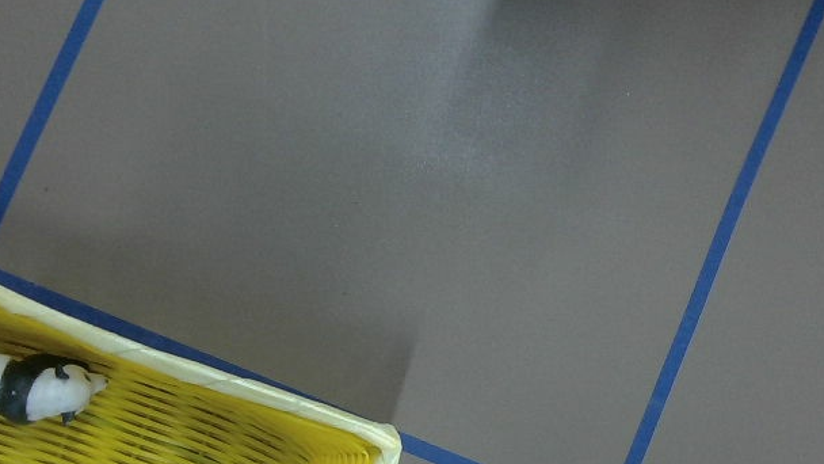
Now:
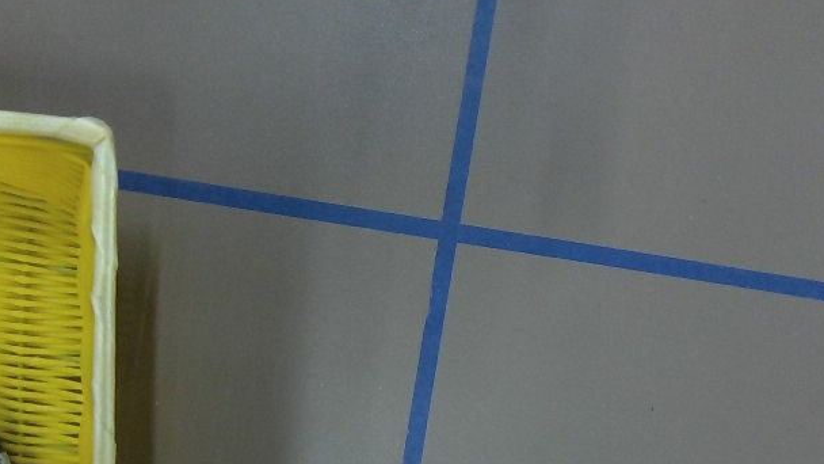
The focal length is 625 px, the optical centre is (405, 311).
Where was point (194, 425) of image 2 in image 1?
out of view
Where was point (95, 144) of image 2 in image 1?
[386, 449]
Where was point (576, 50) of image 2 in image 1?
[745, 396]
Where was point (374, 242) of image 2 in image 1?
out of view
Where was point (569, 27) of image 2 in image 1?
[744, 376]
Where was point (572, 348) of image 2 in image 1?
out of view
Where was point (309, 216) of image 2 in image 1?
out of view
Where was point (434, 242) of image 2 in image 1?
out of view
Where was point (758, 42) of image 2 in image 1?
out of view
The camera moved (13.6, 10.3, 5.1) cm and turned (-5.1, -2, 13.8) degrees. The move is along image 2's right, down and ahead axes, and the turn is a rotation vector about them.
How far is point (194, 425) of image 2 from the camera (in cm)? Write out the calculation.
Match in image 1: out of view, so can't triangulate
Depth ≈ 32.8 cm
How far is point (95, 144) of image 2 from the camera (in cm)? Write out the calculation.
Match in image 1: (386, 449)
Lens distortion: small
Without the rotation = (386, 449) rotated by (5.1, 2, -13.8) degrees = (434, 390)
Disparity in x = 434 − 95 = 339 px
Pixels from centre = 434 − 405 = 29 px
Depth = (focal length × move right − pixels from centre × move ahead) / disparity = (625 × 13.6 − 29 × 5.1) / 339 = (8500 − 147.9) / 339 = 8352.1 / 339 = 24.6 cm
